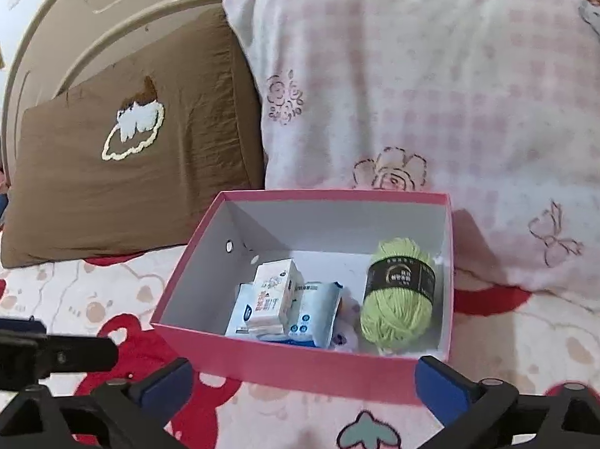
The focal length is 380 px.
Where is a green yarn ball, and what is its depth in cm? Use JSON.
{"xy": [396, 316], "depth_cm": 35.6}
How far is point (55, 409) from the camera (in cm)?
6.9
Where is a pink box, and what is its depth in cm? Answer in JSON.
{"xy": [331, 232], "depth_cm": 48.0}
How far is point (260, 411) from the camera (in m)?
0.38
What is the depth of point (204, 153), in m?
0.49
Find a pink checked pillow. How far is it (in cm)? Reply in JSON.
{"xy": [556, 109], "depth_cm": 30.7}
